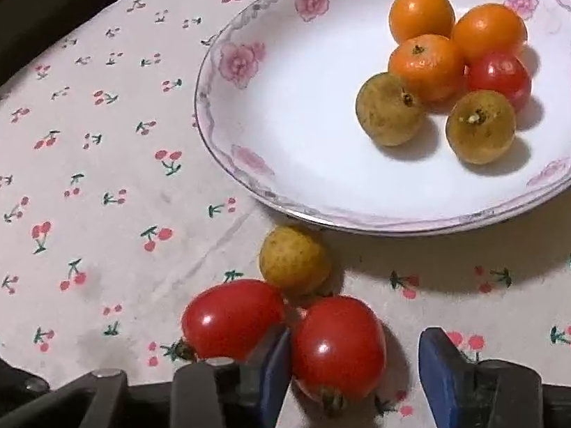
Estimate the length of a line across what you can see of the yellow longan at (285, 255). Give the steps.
Actual span: about 2.7 cm
Edges: (263, 239), (325, 284)
Span in pixels = sqrt((325 - 263)^2 + (284 - 239)^2) = 77 px
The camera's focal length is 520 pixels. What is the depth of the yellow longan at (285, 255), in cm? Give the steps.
Distance from the camera = focal length * actual span / span in pixels = 520 * 2.7 / 77 = 18.2 cm
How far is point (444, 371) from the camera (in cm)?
11.2
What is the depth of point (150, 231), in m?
0.216
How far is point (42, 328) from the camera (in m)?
0.194
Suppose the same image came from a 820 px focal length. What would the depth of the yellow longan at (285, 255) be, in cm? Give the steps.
Distance from the camera = focal length * actual span / span in pixels = 820 * 2.7 / 77 = 28.8 cm
